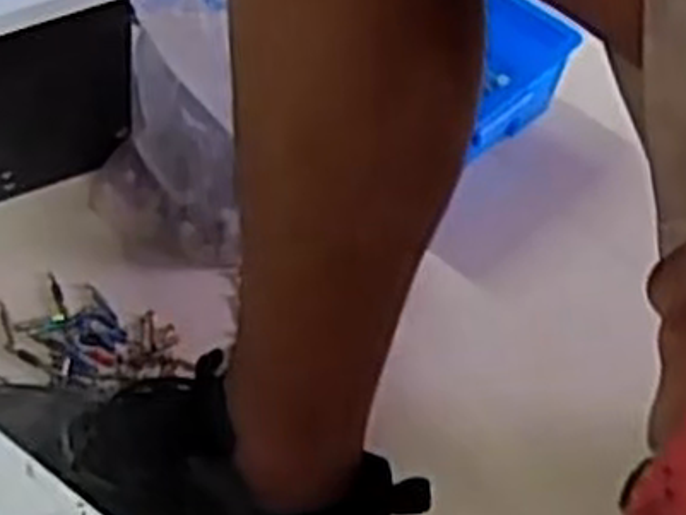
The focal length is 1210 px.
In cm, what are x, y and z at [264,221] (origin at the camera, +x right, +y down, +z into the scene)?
(-4.1, -1.8, 62.6)

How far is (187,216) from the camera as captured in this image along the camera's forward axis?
90.7cm

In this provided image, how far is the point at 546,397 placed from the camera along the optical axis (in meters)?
0.883

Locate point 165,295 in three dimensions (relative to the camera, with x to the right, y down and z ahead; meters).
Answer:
(-0.132, 0.028, 0.894)

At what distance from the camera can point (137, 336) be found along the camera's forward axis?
87.2cm

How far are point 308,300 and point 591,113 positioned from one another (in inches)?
18.18

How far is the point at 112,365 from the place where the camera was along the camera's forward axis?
2.805 ft

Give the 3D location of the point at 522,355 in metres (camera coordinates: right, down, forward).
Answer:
(0.120, 0.066, 0.903)

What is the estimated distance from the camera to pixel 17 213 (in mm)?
921

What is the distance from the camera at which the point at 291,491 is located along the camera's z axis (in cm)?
70.7

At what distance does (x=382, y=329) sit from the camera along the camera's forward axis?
0.671 metres

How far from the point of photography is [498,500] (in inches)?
32.67

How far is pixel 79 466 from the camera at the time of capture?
73.0 centimetres

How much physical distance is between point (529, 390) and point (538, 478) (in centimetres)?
6.7
